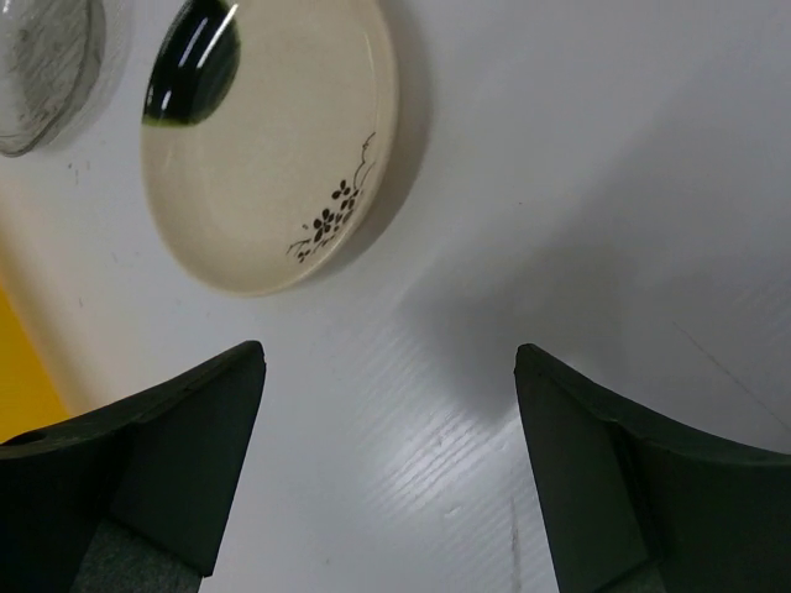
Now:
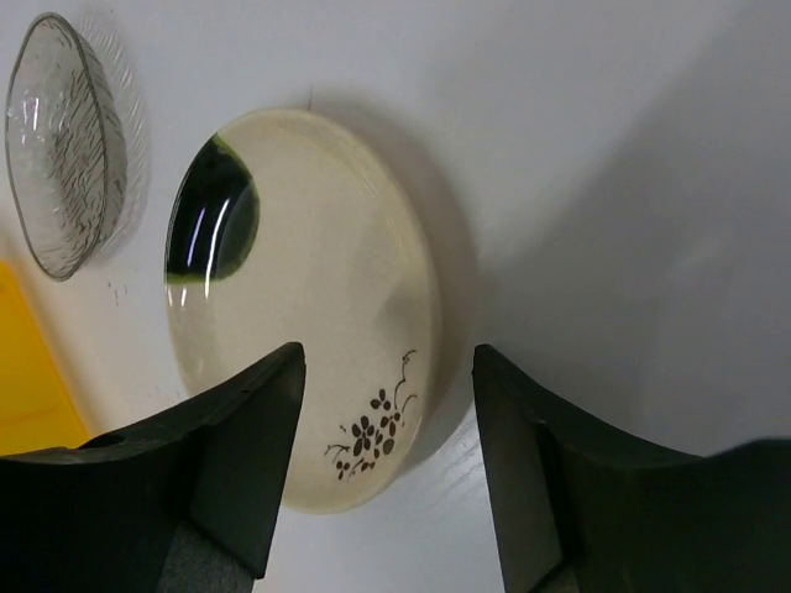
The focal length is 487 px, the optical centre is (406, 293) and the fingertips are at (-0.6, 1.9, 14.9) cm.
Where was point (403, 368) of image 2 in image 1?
[363, 154]
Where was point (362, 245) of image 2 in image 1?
[334, 61]
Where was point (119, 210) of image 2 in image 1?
[91, 87]
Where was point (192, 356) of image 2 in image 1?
[164, 194]
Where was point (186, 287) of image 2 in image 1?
[161, 131]
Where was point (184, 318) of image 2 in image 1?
[159, 162]
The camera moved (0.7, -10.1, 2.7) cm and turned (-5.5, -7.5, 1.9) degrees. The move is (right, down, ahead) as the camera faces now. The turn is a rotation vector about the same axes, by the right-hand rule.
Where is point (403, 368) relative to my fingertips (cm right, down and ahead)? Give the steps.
In image 1: (363, 154)
Lens distortion: small
With the camera's turn undone = (363, 154) rotated by (5.5, 7.5, -1.9) degrees = (421, 103)
Shift in y = 103 - 368 = -265 px
Pixels from centre = 103 - 293 = -190 px
Depth = (focal length × move down - pixels from centre × move ahead) / shift = (487 × (-10.1) - (-190) × 2.7) / (-265) = (-4918.7 - (-513)) / (-265) = -4405.7 / (-265) = 16.6 cm
Right of the camera = (x - centre x) × depth / focal length = (403 - 406) × 16.6 / 487 = -0.1 cm
Down from the camera = (y - centre y) × depth / focal length = (368 - 293) × 16.6 / 487 = 2.6 cm
Offset = (right, down, depth) - fingertips = (-0.1, 2.6, 16.6) - (-0.6, 1.9, 14.9) = (0.5, 0.7, 1.7) cm
Is that point where the fingertips would close? maybe
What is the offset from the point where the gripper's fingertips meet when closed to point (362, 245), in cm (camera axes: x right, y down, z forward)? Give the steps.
In image 1: (334, 61)
Lens distortion: small
With the camera's turn undone = (334, 61) rotated by (5.5, 7.5, -1.9) degrees = (388, 6)
Shift in y = 6 - 245 = -239 px
Pixels from centre = 6 - 293 = -287 px
Depth = (focal length × move down - pixels from centre × move ahead) / shift = (487 × (-10.1) - (-287) × 2.7) / (-239) = (-4918.7 - (-774.9)) / (-239) = -4143.8 / (-239) = 17.3 cm
Right of the camera = (x - centre x) × depth / focal length = (362 - 406) × 17.3 / 487 = -1.6 cm
Down from the camera = (y - centre y) × depth / focal length = (245 - 293) × 17.3 / 487 = -1.7 cm
Offset = (right, down, depth) - fingertips = (-1.6, -1.7, 17.3) - (-0.6, 1.9, 14.9) = (-1.0, -3.6, 2.4) cm
Is that point where the fingertips would close? no
